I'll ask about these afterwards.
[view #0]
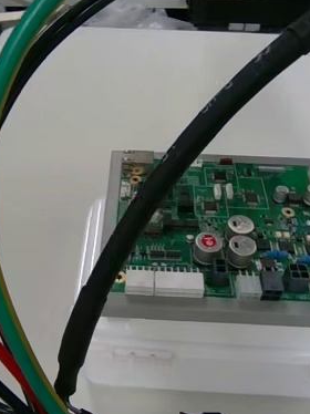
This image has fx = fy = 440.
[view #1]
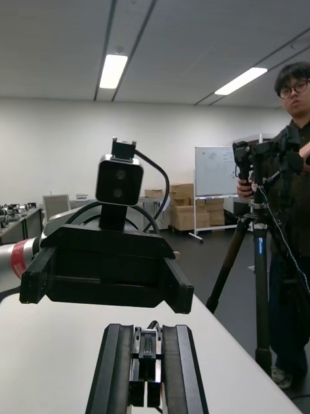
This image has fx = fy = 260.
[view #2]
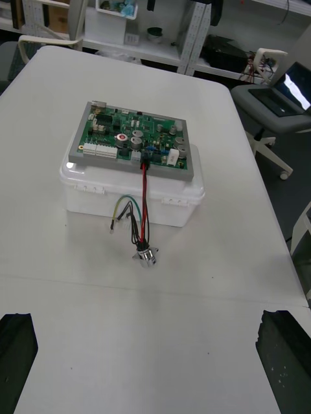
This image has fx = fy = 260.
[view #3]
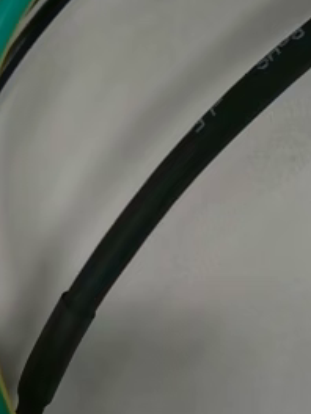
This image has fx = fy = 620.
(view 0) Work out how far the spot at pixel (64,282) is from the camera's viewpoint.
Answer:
It's about 17.9 in away.
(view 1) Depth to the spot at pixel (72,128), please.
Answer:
202.7 in, roughly.
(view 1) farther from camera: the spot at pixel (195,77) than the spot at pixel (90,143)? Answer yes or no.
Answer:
no
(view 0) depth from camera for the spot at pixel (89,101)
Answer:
Close to 27.9 in.
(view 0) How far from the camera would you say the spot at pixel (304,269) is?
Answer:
11.5 in or so.
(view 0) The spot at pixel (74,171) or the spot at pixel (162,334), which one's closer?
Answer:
The spot at pixel (162,334).
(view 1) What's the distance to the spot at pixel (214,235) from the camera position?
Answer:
The camera is 208.4 in from the spot at pixel (214,235).
